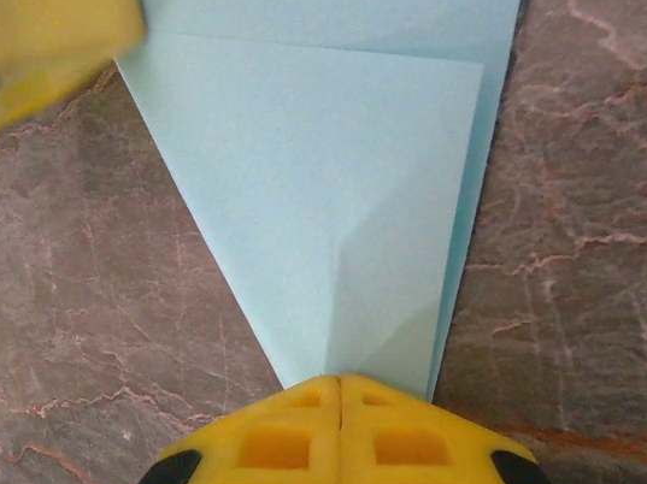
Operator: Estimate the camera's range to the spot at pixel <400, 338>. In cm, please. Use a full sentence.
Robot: The depth of the spot at pixel <400, 338> is 8.5 centimeters.
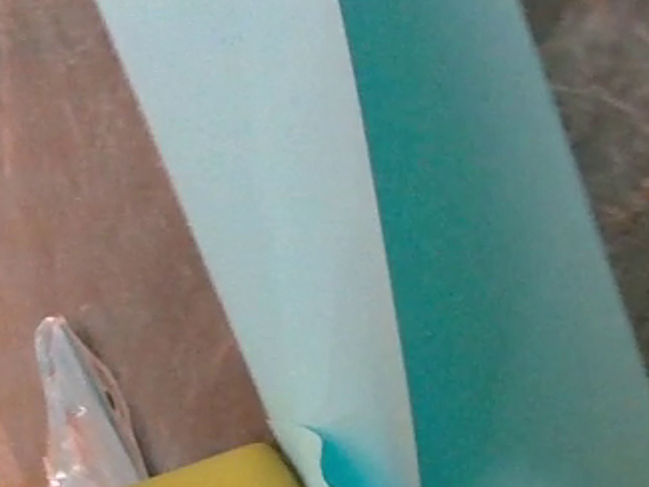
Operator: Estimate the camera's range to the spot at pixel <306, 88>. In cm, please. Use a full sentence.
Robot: The depth of the spot at pixel <306, 88> is 11.4 centimeters.
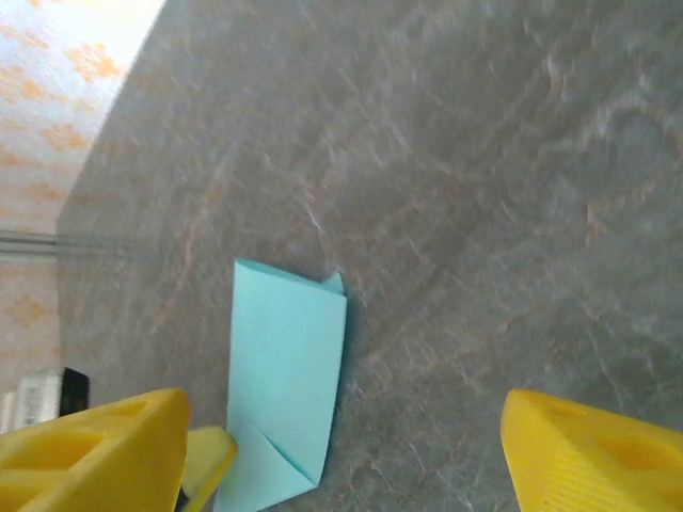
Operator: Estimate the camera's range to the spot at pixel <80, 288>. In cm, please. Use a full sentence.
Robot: The depth of the spot at pixel <80, 288> is 57.8 centimeters.
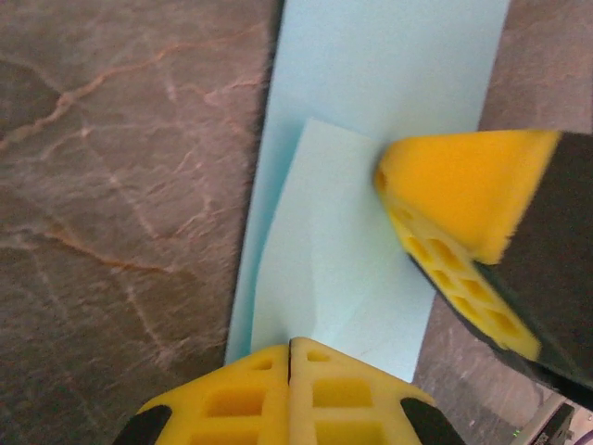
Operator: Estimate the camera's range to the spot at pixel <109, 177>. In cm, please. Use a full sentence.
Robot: The depth of the spot at pixel <109, 177> is 6.4 centimeters.
